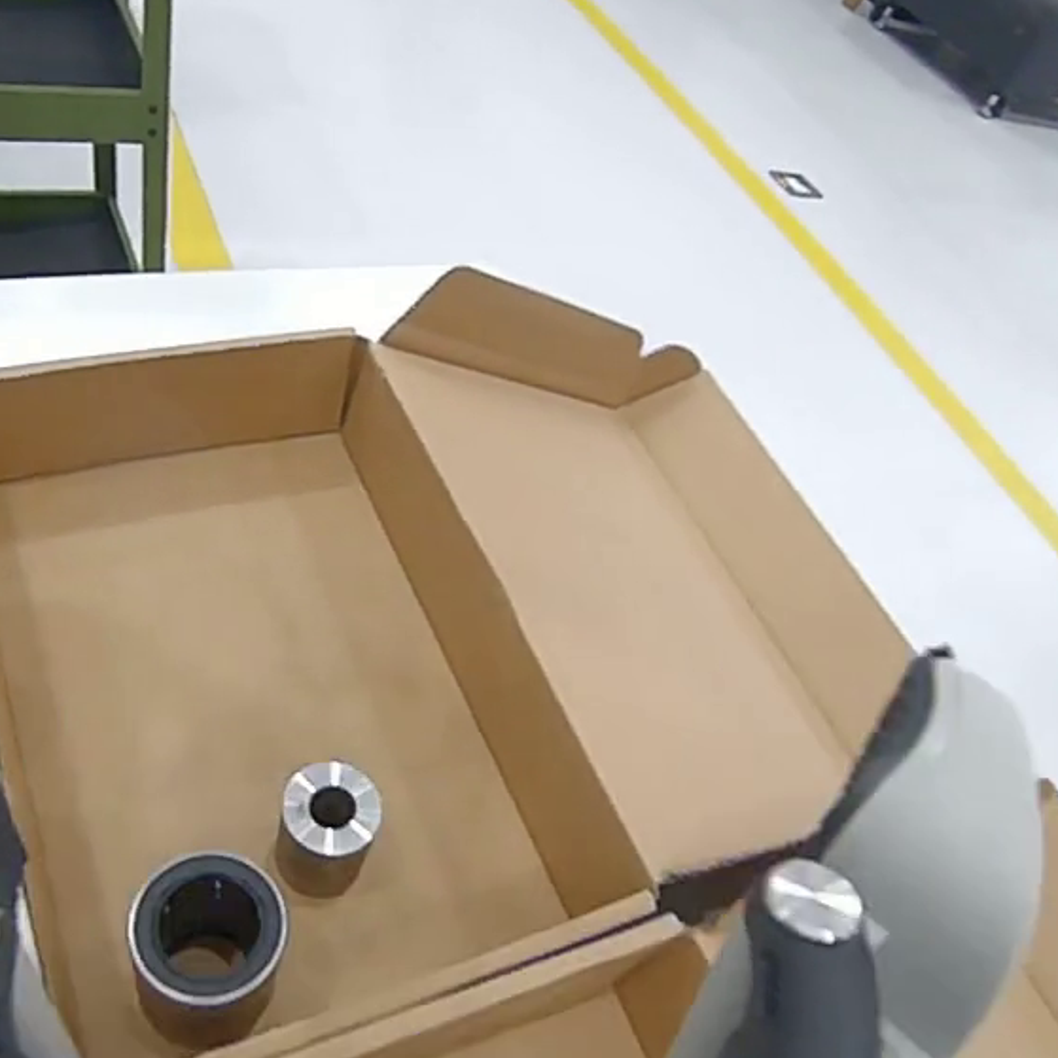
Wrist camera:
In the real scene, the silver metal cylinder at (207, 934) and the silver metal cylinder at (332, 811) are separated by 6 cm, point to point.
